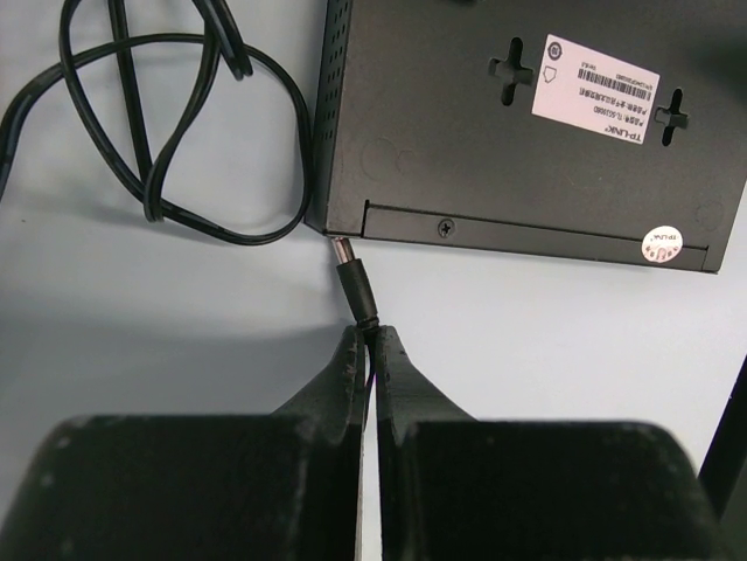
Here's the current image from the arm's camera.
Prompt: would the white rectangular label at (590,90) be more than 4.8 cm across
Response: No.

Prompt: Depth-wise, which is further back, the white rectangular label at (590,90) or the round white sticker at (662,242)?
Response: round white sticker

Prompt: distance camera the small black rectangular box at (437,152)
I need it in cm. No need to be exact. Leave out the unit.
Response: 12

